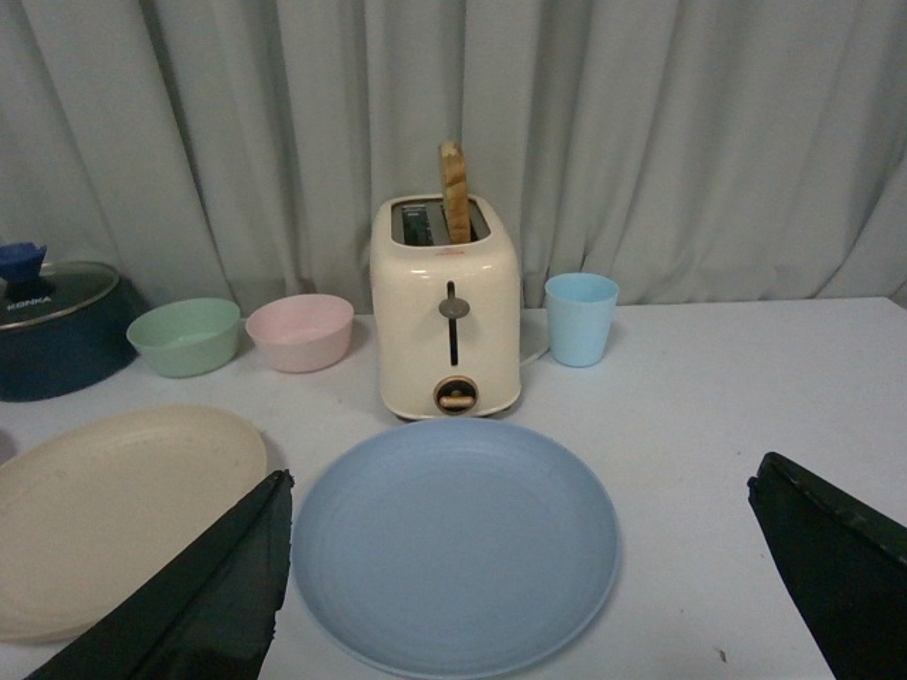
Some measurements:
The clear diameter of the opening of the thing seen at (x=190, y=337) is 11 centimeters.
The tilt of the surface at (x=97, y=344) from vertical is 3°.
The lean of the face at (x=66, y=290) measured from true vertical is 87°.
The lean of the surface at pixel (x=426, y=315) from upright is 1°.
